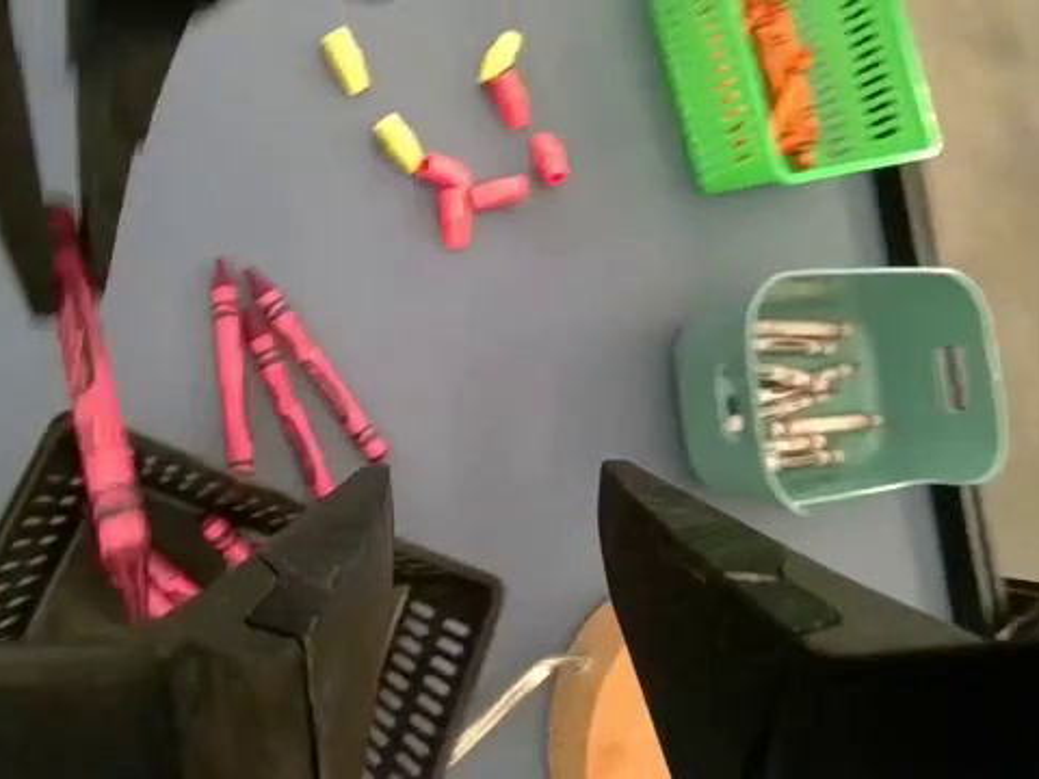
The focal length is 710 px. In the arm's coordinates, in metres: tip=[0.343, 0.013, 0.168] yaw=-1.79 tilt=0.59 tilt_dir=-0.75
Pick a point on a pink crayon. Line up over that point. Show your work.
Pink crayon: at (267, 295)
Where the gripper would land: (310, 494)
Offset right in the picture ≈ -0.020 m
Offset up in the picture ≈ 0.075 m
Picture right, in the arm's axes = (cos(yaw), sin(yaw)) = (cos(-1.79), sin(-1.79)) = (-0.217, -0.976)
Picture up, in the arm's axes = (-sin(yaw), cos(yaw)) = (0.976, -0.217)
Move = offset right * picture right + offset up * picture up = -0.020 * (-0.217, -0.976) + 0.075 * (0.976, -0.217) = (0.078, 0.003) m
New position = tip + move = (0.343, 0.013) + (0.078, 0.003) = (0.421, 0.016) m
Length of the move = sqrt(0.078^2 + 0.003^2) = 0.078 m
Lined up before the move (within 0.02 m)? 0.078 >= 0.02, so no
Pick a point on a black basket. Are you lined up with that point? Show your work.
Black basket: at (22, 604)
Where the gripper would land: (310, 494)
Offset right in the picture ≈ -0.095 m
Offset up in the picture ≈ -0.035 m
Picture right, in the arm's axes = (cos(yaw), sin(yaw)) = (cos(-1.79), sin(-1.79)) = (-0.217, -0.976)
Picture up, in the arm's axes = (-sin(yaw), cos(yaw)) = (0.976, -0.217)
Move = offset right * picture right + offset up * picture up = -0.095 * (-0.217, -0.976) + (-0.035) * (0.976, -0.217) = (-0.014, 0.100) m
New position = tip + move = (0.343, 0.013) + (-0.014, 0.100) = (0.329, 0.113) m
Length of the move = sqrt((-0.014)^2 + 0.100^2) = 0.101 m
Lined up (within 0.02 m)? 0.101 >= 0.02, so no
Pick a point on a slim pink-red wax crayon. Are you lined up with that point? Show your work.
Slim pink-red wax crayon: at (291, 414)
Where the gripper would land: (310, 494)
Offset right in the picture ≈ -0.010 m
Offset up in the picture ≈ 0.030 m
Picture right, in the arm's axes = (cos(yaw), sin(yaw)) = (cos(-1.79), sin(-1.79)) = (-0.217, -0.976)
Picture up, in the arm's axes = (-sin(yaw), cos(yaw)) = (0.976, -0.217)
Move = offset right * picture right + offset up * picture up = -0.010 * (-0.217, -0.976) + 0.030 * (0.976, -0.217) = (0.031, 0.003) m
New position = tip + move = (0.343, 0.013) + (0.031, 0.003) = (0.374, 0.016) m
Length of the move = sqrt(0.031^2 + 0.003^2) = 0.031 m
Lined up (within 0.02 m)? 0.031 >= 0.02, so no
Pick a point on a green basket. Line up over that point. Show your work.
Green basket: at (877, 126)
Where the gripper would land: (310, 494)
Offset right in the picture ≈ 0.286 m
Offset up in the picture ≈ 0.190 m
Picture right, in the arm's axes = (cos(yaw), sin(yaw)) = (cos(-1.79), sin(-1.79)) = (-0.217, -0.976)
Picture up, in the arm's axes = (-sin(yaw), cos(yaw)) = (0.976, -0.217)
Move = offset right * picture right + offset up * picture up = 0.286 * (-0.217, -0.976) + 0.190 * (0.976, -0.217) = (0.123, -0.320) m
New position = tip + move = (0.343, 0.013) + (0.123, -0.320) = (0.466, -0.307) m
Length of the move = sqrt(0.123^2 + (-0.320)^2) = 0.343 m
Lined up before the move (within 0.02 m)? 0.343 >= 0.02, so no
